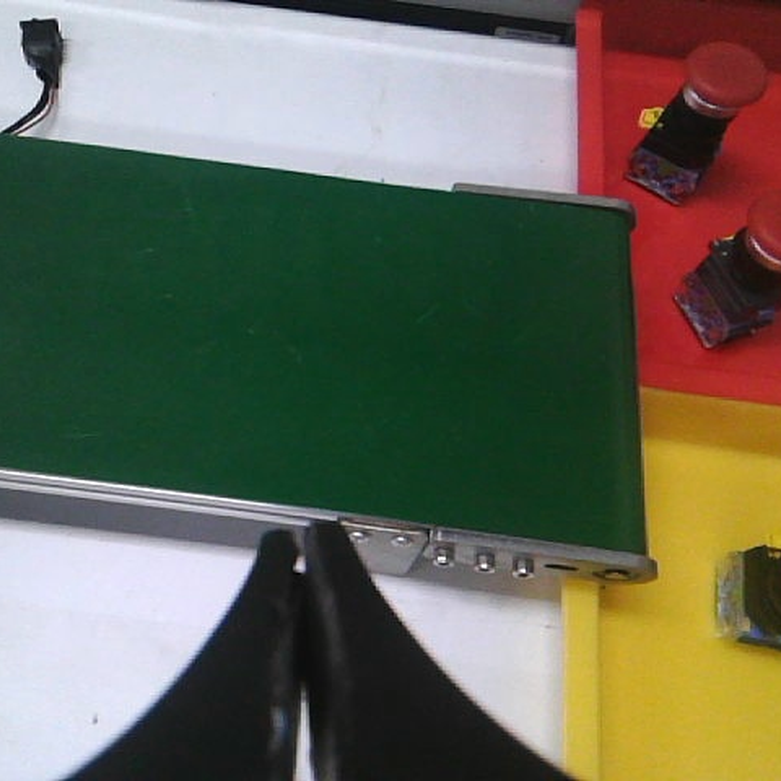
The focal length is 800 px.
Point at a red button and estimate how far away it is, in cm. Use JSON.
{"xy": [726, 74], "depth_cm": 36.6}
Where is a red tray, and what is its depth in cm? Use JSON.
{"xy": [633, 41], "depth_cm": 46.7}
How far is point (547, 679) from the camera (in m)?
0.33
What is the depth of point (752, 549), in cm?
32.6
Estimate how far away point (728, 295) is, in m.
0.37
